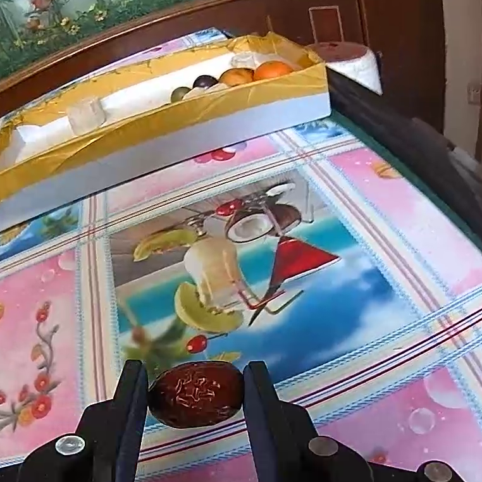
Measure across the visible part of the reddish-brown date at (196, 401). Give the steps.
Actual size ≈ 2.1 cm
Edges: (192, 362), (199, 427)
Apparent size = √((199 − 192)² + (427 − 362)²) = 65 px
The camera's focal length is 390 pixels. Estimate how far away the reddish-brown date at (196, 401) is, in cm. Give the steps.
Depth = focal length × actual size / apparent size = 390 × 2.1 / 65 = 12.6 cm
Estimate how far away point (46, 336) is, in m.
0.195
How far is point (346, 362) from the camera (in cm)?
13.8
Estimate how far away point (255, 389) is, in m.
0.107
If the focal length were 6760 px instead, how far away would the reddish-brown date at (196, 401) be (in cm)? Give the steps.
Depth = focal length × actual size / apparent size = 6760 × 2.1 / 65 = 218.4 cm
